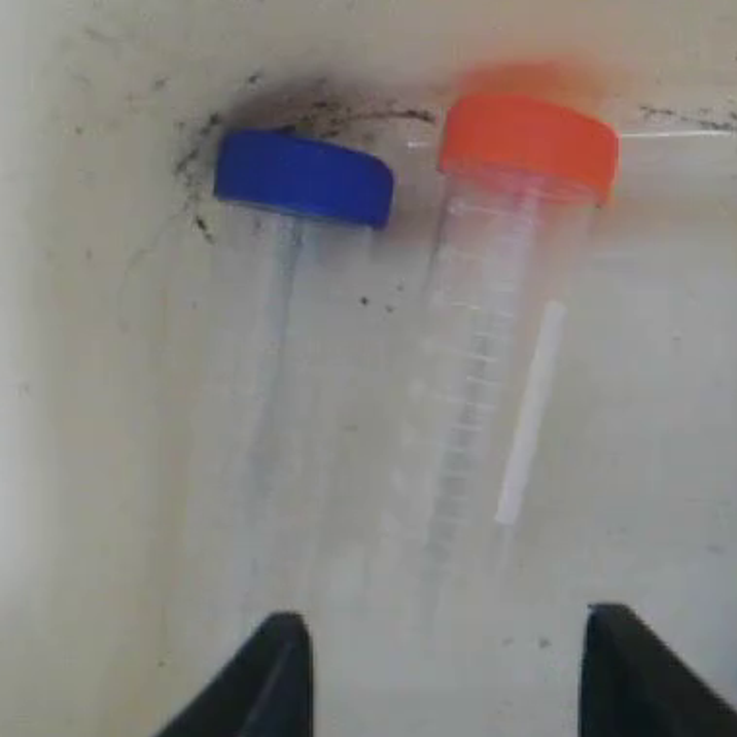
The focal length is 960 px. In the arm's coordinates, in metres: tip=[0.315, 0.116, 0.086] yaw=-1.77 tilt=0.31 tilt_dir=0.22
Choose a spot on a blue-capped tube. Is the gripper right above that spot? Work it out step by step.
Blue-capped tube: pixel (302, 177)
Where the gripper would land: (490, 539)
Gap right in the image ≈ -0.037 m
Gap up in the image ≈ 0.073 m
Image right, in the arm's axes = (cos(yaw), sin(yaw)) = (cos(-1.77), sin(-1.77)) = (-0.198, -0.980)
Image up, in the arm's axes = (-sin(yaw), cos(yaw)) = (0.980, -0.198)
Move = gap right × image right + gap up × image up = -0.037 × (-0.198, -0.980) + 0.073 × (0.980, -0.198) = (0.079, 0.022) m
Target = tip + move = (0.315, 0.116) + (0.079, 0.022) = (0.394, 0.138) m
Length of the move = √(0.079² + 0.022²) = 0.082 m
Lined up (within 0.02 m)? 0.082 ≥ 0.02, so no
